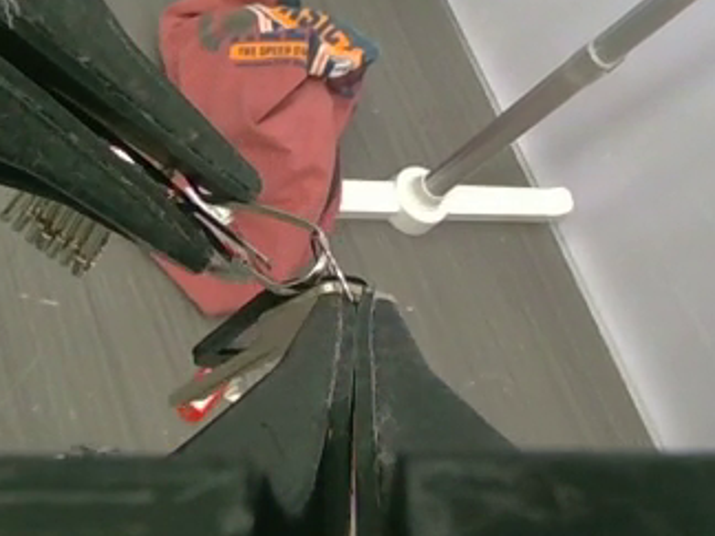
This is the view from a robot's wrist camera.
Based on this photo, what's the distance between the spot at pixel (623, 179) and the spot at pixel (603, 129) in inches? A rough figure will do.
Roughly 2 inches.

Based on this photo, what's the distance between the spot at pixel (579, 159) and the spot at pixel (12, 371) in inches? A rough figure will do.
Roughly 22 inches.

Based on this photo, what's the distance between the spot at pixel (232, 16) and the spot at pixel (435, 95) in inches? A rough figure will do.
Roughly 11 inches.

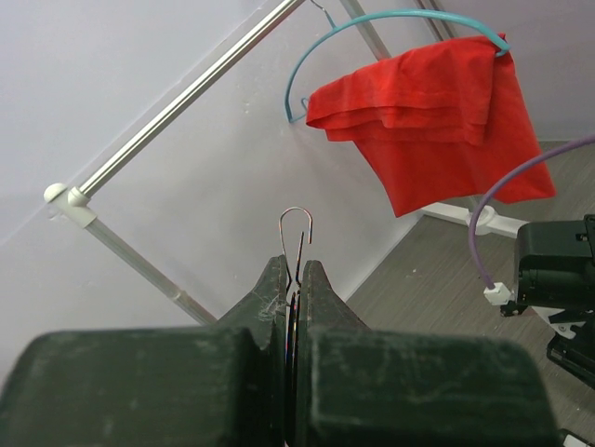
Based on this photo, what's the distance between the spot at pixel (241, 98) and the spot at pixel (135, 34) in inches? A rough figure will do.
Roughly 8 inches.

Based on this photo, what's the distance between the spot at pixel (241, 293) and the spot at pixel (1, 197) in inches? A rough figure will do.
Roughly 18 inches.

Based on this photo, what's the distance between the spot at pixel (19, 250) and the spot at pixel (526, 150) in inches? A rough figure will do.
Roughly 33 inches.

